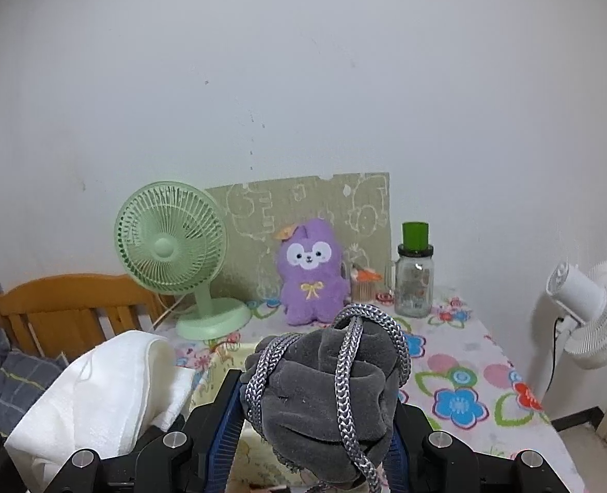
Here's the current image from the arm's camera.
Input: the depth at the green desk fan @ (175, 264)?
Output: 52.2 cm
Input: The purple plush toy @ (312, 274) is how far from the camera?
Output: 62.5 cm
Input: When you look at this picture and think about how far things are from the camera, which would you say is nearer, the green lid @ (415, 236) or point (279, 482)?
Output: Point (279, 482)
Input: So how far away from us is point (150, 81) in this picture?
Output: 64.6 cm
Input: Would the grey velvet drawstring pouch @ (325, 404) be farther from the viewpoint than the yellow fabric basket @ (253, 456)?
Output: Nope
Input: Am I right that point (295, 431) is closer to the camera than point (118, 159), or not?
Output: Yep
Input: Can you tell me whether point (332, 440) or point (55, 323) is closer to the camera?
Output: Point (332, 440)
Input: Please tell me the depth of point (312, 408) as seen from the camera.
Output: 7.5 cm
